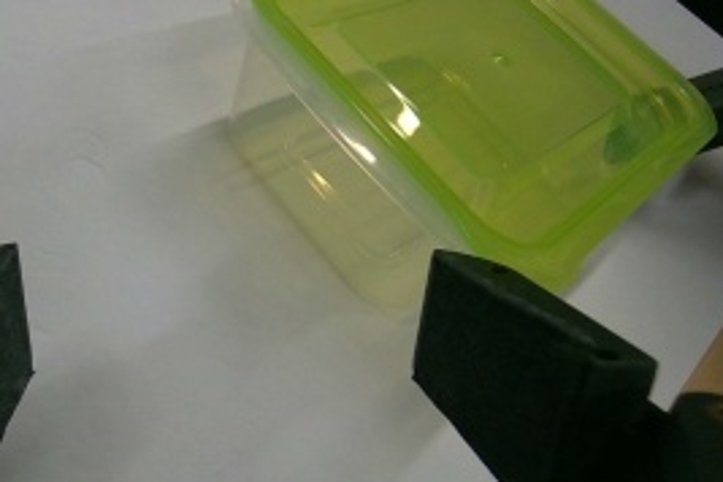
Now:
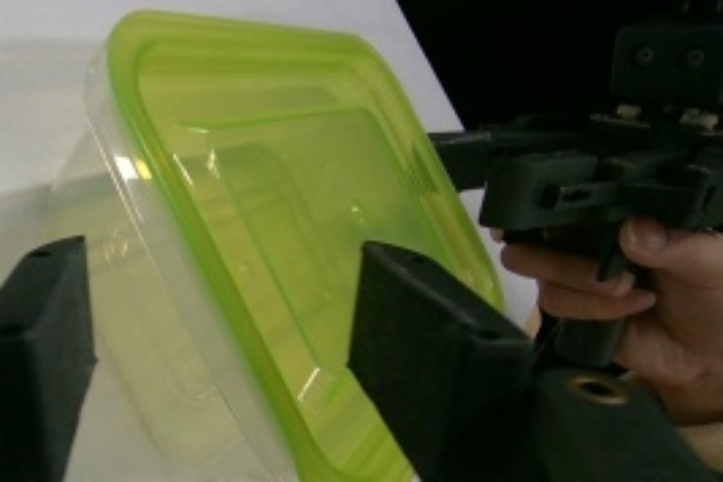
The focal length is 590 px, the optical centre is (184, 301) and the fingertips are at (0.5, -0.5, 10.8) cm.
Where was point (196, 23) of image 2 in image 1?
out of view
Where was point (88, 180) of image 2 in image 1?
[256, 109]
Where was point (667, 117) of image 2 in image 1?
out of view
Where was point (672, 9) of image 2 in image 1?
out of view
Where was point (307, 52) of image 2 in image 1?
out of view
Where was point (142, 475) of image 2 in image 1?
[345, 314]
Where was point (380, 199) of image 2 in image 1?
[520, 45]
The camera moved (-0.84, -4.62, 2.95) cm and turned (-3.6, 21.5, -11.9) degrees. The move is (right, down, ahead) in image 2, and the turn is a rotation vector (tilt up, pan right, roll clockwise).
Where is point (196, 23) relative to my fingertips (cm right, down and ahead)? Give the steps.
In image 1: out of view, so can't triangulate
Depth ≈ 13.2 cm
Right of the camera = (x − centre x) × depth / focal length = (196 − 184) × 13.2 / 590 = 0.3 cm
Down from the camera = (y − centre y) × depth / focal length = (23 − 301) × 13.2 / 590 = -6.2 cm
Offset = (right, down, depth) − fingertips = (0.3, -6.2, 13.2) − (0.5, -0.5, 10.8) = (-0.2, -5.7, 2.4) cm
Is that point where the fingertips would close? no
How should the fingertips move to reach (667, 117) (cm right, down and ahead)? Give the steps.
In image 1: out of view, so can't triangulate
Depth ≈ 23.9 cm
Right of the camera ≈ 19.8 cm
Down from the camera ≈ -7.5 cm
Offset = (right, down, depth) − fingertips = (19.8, -7.5, 23.9) − (0.5, -0.5, 10.8) = (19.3, -7.0, 13.1) cm
Is that point where the fingertips would close? no
